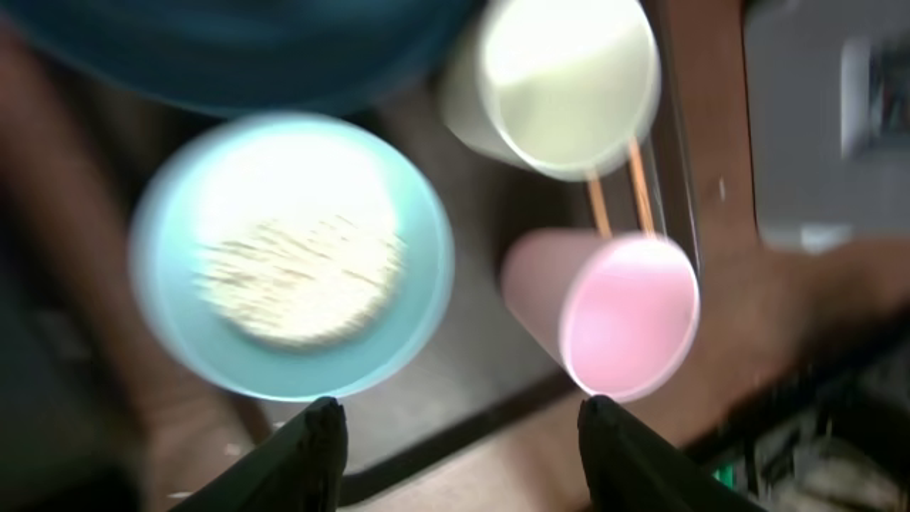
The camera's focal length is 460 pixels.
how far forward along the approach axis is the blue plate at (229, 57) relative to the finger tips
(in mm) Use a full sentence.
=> The gripper's remaining advance to be level with the blue plate at (229, 57) is 145 mm.
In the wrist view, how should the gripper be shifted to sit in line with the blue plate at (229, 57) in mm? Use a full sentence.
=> The lateral and vertical move bringing the gripper in line with the blue plate at (229, 57) is 98 mm left and 62 mm up.
